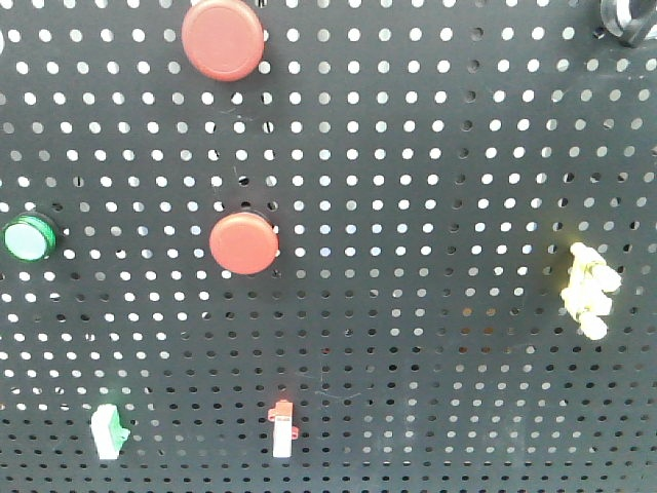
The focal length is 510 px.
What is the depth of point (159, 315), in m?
0.334
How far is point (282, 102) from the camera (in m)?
0.275
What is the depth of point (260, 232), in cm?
28.4
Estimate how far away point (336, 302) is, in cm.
33.3
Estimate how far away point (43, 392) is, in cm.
36.4
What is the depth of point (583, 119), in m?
0.282
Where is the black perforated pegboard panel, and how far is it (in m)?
(427, 175), 0.294 m
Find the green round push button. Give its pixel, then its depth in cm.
(26, 237), 29.4 cm
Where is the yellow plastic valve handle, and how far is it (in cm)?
(586, 298), 30.0 cm
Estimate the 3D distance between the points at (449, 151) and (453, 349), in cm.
14.3
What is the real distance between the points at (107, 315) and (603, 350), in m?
0.341
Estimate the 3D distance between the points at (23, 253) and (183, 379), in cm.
13.4
